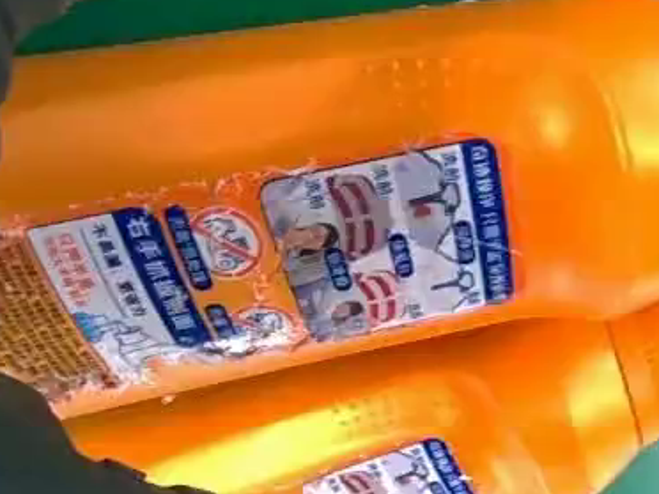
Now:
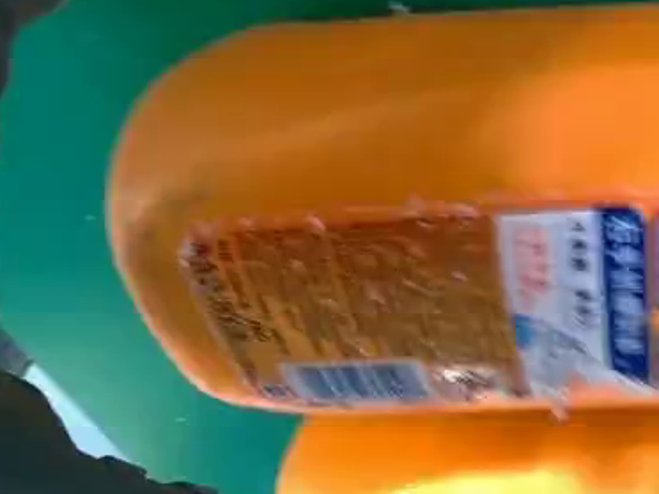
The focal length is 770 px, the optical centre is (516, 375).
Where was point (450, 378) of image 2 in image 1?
[45, 382]
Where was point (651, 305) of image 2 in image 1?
[185, 285]
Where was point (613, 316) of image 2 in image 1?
[158, 299]
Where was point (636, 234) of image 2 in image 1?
[148, 228]
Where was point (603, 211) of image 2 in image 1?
[115, 214]
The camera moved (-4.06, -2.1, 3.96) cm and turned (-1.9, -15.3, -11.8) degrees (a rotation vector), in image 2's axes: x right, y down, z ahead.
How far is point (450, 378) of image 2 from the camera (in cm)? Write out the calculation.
In image 1: (45, 382)
Lens distortion: small
With the camera's turn undone = (45, 382) rotated by (1.9, 15.3, 11.8) degrees = (301, 291)
Parallax in x = 301 - 450 = -149 px
Pixels from centre = 301 - 516 = -215 px
Depth = (focal length × move right - pixels from centre × move ahead) / parallax = (770 × (-4.06) - (-215) × 3.96) / (-149) = (-3126.2 - (-851.4)) / (-149) = -2274.8 / (-149) = 15.3 cm
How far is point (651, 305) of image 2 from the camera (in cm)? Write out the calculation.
In image 1: (185, 285)
Lens distortion: small
With the camera's turn undone = (185, 285) rotated by (1.9, 15.3, 11.8) degrees = (432, 225)
Parallax in x = 432 - 651 = -219 px
Pixels from centre = 432 - 516 = -84 px
Depth = (focal length × move right - pixels from centre × move ahead) / parallax = (770 × (-4.06) - (-84) × 3.96) / (-219) = (-3126.2 - (-332.64)) / (-219) = -2793.56 / (-219) = 12.8 cm
